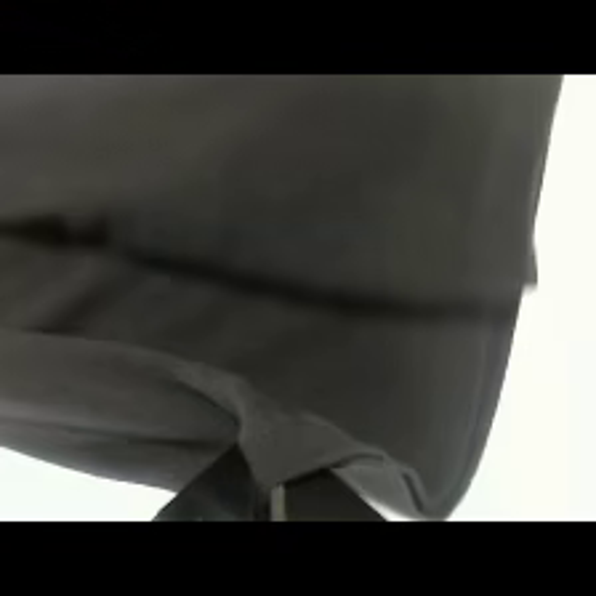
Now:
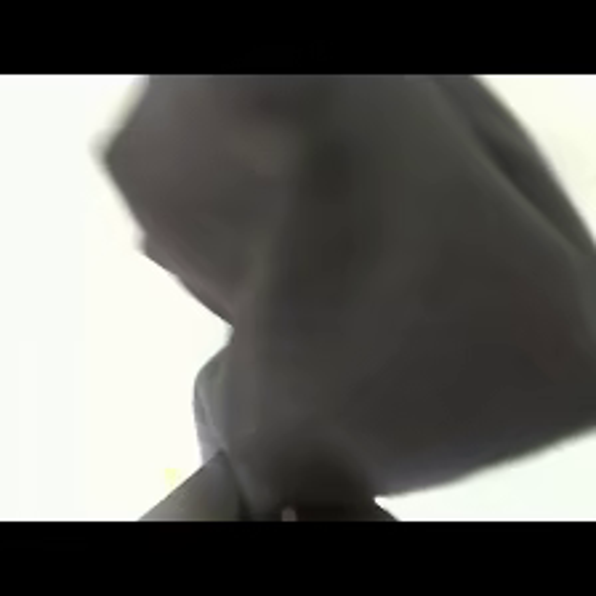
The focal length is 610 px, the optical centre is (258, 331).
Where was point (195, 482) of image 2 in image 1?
on the gripper
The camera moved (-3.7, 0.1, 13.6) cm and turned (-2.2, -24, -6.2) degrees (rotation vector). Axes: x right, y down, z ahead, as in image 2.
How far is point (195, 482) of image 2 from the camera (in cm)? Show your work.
In image 1: it moves with the camera, so can't triangulate
Depth by eye ≈ 14.9 cm
